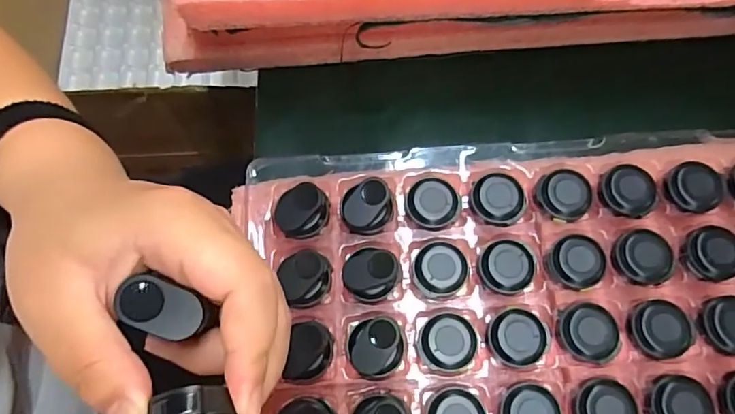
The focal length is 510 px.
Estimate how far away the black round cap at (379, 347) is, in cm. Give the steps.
Endpoints: (376, 317), (376, 377)
Real size ≈ 3.0 cm
Size in the image = 377 − 317 = 60 px
Distance from the camera = focal length × real size ÷ size in the image = 510 × 3.0 ÷ 60 = 25.5 cm
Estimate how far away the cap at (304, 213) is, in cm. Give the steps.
Endpoints: (302, 182), (302, 238)
Real size ≈ 3.0 cm
Size in the image = 238 − 182 = 56 px
Distance from the camera = focal length × real size ÷ size in the image = 510 × 3.0 ÷ 56 = 27.3 cm
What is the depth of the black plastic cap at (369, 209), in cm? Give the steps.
Endpoints: (368, 178), (368, 234)
Real size ≈ 3.0 cm
Size in the image = 234 − 178 = 56 px
Distance from the camera = focal length × real size ÷ size in the image = 510 × 3.0 ÷ 56 = 27.3 cm
